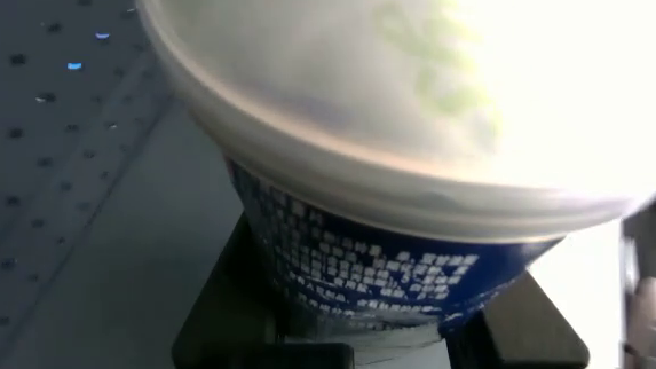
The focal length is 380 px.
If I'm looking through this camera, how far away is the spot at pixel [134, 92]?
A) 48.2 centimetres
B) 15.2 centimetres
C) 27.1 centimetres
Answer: C
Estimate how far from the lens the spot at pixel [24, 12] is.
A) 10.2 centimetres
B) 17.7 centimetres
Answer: B
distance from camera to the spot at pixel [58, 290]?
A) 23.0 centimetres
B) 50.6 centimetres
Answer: A
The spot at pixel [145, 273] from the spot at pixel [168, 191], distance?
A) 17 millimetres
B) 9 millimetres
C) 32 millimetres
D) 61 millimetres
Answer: D
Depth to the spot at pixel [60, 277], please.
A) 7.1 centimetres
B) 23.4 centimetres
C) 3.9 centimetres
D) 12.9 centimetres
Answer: B
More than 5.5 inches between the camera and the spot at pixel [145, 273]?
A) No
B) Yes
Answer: B
